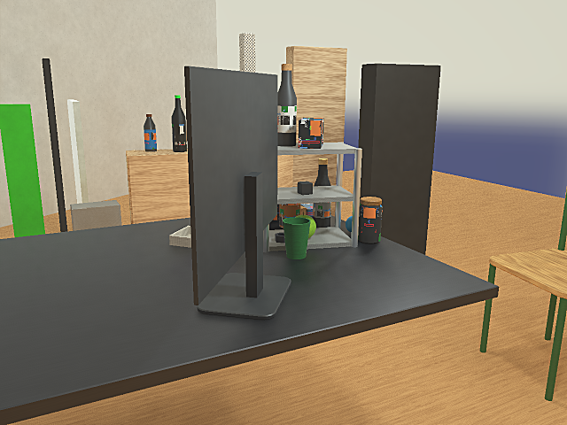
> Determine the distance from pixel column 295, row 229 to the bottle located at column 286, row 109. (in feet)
1.2 ft
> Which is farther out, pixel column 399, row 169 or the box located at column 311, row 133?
pixel column 399, row 169
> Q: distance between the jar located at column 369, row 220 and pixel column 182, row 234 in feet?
1.9 ft
